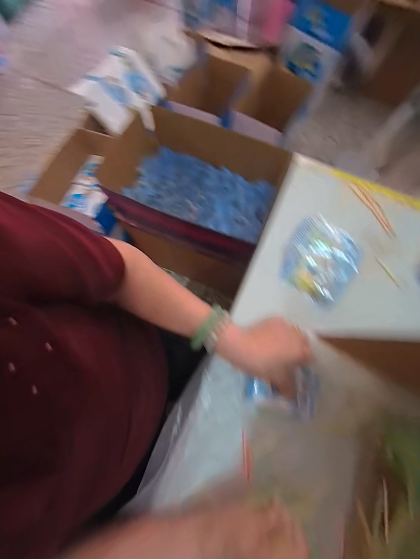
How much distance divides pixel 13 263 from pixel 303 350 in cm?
34.1

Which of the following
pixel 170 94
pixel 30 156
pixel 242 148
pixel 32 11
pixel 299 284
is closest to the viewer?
pixel 299 284

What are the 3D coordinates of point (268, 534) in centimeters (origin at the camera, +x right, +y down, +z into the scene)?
(7.0, 30.4, 23.9)

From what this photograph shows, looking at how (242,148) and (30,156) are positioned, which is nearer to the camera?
(242,148)

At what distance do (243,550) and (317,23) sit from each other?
1.92 metres

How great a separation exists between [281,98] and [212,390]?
1.08m

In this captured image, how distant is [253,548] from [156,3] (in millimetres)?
2850

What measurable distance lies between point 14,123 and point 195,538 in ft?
7.02

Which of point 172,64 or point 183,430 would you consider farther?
point 172,64

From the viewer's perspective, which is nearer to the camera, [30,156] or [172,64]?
[172,64]

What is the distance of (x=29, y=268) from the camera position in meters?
0.16

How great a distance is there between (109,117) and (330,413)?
107.1cm

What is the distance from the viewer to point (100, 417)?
9.50 inches

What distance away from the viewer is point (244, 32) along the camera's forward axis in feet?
5.33

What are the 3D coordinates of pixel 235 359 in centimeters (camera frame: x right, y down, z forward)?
(3.6, 11.6, 29.1)

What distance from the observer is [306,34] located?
110.3 centimetres

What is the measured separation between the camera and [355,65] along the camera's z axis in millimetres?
1141

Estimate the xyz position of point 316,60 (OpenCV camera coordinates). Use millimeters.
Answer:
(593, -1222, 1122)

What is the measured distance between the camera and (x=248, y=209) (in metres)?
0.59

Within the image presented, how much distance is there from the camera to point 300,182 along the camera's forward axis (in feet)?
1.44

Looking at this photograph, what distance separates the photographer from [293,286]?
39.6 centimetres

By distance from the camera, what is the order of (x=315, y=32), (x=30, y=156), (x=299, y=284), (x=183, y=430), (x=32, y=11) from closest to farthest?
(x=183, y=430)
(x=299, y=284)
(x=315, y=32)
(x=30, y=156)
(x=32, y=11)

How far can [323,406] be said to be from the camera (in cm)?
32.8
